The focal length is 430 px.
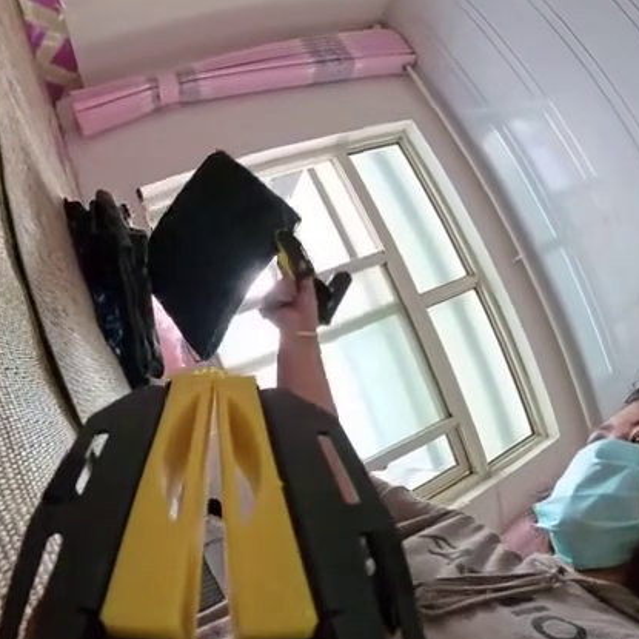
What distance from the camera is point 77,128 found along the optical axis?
224.7 centimetres

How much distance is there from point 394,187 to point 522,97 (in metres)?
1.08

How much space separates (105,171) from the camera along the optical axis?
2267 mm

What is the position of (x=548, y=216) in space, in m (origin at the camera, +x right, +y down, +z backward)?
(1.499, -0.675, -2.646)

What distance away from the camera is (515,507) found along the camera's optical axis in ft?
8.42

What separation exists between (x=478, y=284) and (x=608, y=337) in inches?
37.77

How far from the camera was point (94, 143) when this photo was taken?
2.29 m

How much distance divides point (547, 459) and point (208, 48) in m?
3.56

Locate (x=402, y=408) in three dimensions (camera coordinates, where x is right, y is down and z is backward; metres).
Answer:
(0.531, 0.542, -2.688)

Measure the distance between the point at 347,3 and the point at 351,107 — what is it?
2.649 feet

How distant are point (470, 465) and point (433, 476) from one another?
0.27 m

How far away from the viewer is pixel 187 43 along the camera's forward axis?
2481 millimetres

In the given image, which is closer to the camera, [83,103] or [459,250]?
[83,103]

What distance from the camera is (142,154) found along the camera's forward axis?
2.37 metres

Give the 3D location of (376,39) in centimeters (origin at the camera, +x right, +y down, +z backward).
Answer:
(51.7, -209.1, -295.6)

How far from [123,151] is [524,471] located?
321.6cm

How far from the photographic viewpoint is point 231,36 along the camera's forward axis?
2599 mm

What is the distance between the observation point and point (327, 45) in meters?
2.79

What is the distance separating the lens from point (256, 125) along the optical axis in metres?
2.66
